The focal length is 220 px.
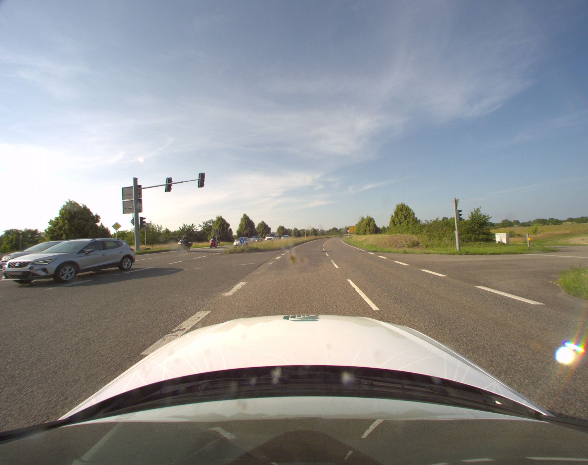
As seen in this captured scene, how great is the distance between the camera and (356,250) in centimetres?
2194

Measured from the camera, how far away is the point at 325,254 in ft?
57.0

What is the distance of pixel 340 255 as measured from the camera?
1619 cm

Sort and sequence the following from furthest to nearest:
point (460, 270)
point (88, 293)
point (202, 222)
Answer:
point (202, 222)
point (460, 270)
point (88, 293)

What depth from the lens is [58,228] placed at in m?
29.2

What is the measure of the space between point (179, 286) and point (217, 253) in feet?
46.8

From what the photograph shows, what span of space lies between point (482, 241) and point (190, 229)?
68640mm

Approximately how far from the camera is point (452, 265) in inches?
417

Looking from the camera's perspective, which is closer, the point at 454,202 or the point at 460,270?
the point at 460,270

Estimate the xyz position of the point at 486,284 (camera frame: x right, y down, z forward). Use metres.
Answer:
(5.77, 1.60, 6.73)

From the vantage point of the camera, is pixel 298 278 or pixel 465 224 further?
pixel 465 224

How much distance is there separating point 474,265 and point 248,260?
11948 millimetres

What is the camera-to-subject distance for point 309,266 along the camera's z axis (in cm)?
1057

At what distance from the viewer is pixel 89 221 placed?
3134 cm

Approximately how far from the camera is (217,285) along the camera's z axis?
6.94 m

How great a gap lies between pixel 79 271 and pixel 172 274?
317cm

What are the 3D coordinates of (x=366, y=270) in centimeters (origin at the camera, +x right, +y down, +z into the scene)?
(287, 166, 931)

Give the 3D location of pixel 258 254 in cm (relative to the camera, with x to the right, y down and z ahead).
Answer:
(-327, 190, 1806)

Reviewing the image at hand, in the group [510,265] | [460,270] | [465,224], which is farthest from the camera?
[465,224]

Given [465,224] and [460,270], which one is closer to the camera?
[460,270]

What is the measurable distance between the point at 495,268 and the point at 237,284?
10.5m

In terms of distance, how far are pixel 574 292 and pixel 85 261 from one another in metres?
15.4

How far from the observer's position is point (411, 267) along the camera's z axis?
10.2 meters
